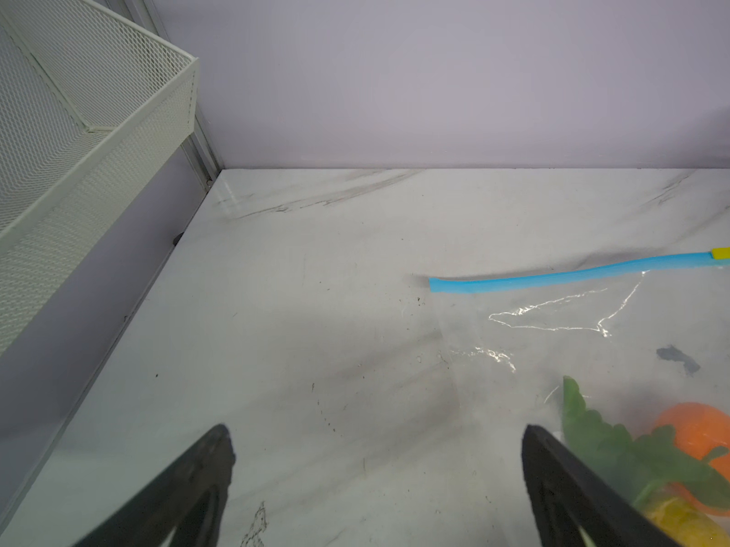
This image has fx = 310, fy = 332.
Prompt: which is nearer, the point at (716, 160) or the point at (506, 350)
a) the point at (506, 350)
b) the point at (716, 160)
Response: a)

Prompt: which is nearer, the point at (587, 462) or the point at (491, 210)
a) the point at (587, 462)
b) the point at (491, 210)
Response: a)

Prompt: which is nearer, the point at (721, 319) or the point at (666, 126)
a) the point at (721, 319)
b) the point at (666, 126)
Response: a)

Prompt: Find the distance between the point at (468, 130) and the camera.
a) 438 mm
b) 673 mm
c) 285 mm
Response: a)

Prompt: Could you work out the distance between the point at (666, 126) and the point at (506, 350)?
a) 403 mm
b) 682 mm
c) 1154 mm
Response: a)

